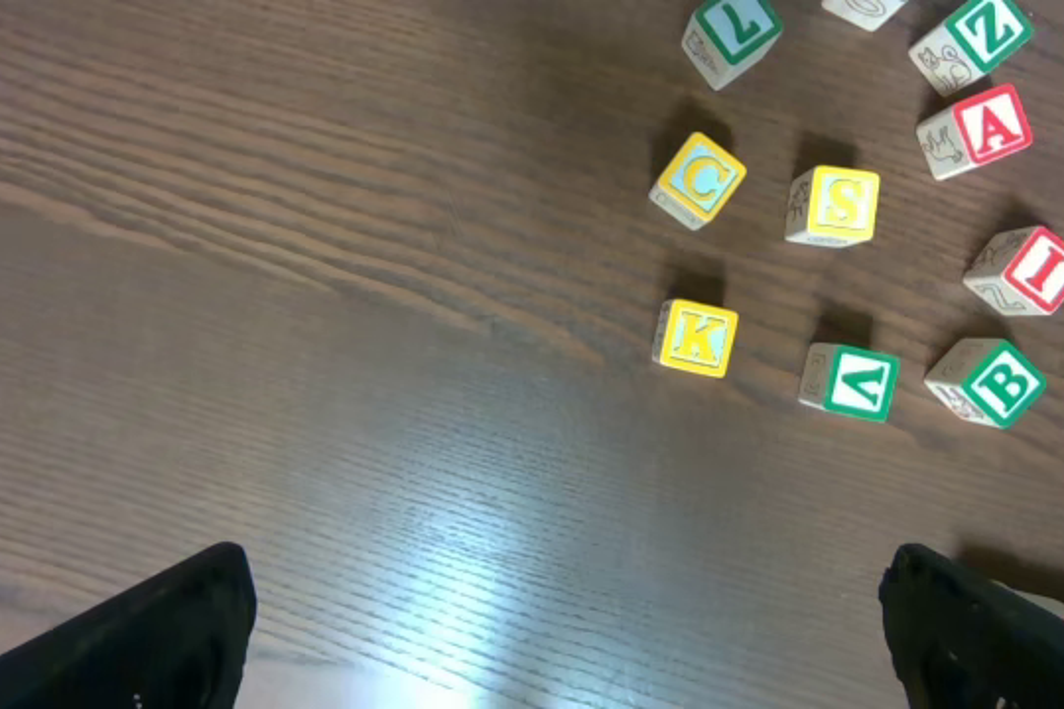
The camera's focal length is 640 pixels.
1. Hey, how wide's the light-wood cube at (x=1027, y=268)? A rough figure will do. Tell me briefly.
It measures about 4 centimeters.
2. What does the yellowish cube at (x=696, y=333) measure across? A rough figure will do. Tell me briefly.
I'd estimate 3 centimeters.
